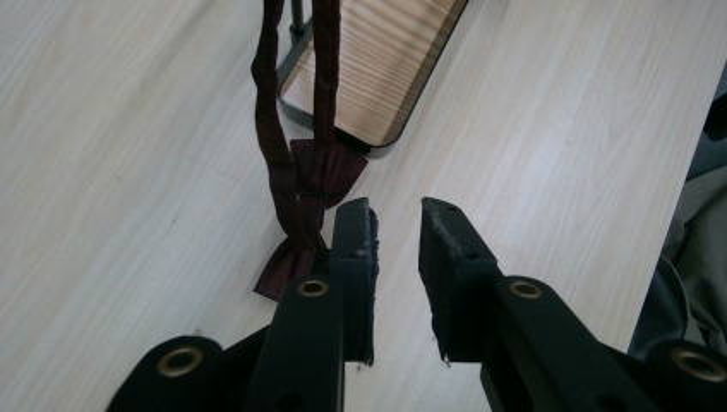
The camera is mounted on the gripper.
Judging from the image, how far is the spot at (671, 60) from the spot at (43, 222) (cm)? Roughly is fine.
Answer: 52
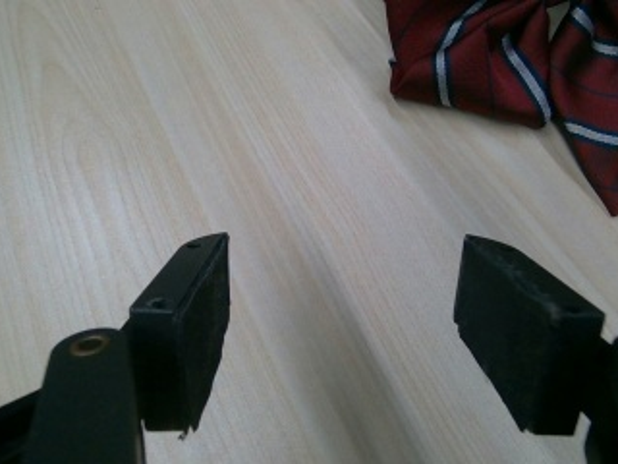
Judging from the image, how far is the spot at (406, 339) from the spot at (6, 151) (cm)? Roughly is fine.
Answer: 19
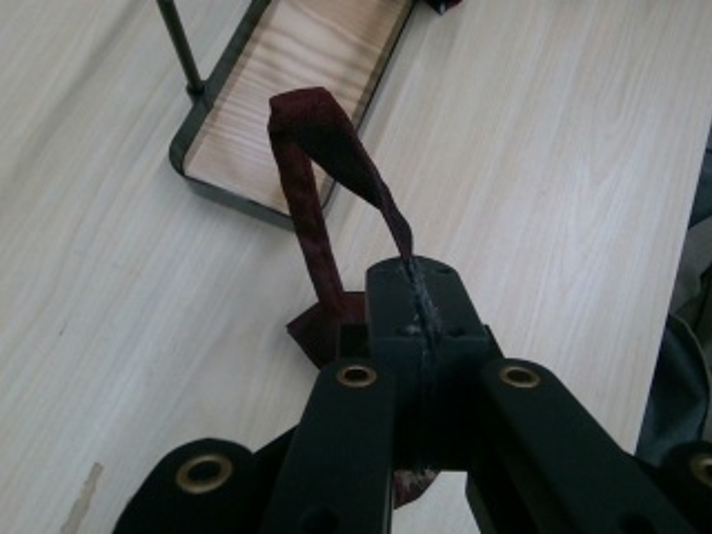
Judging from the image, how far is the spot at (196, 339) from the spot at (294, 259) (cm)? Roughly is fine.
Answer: 8
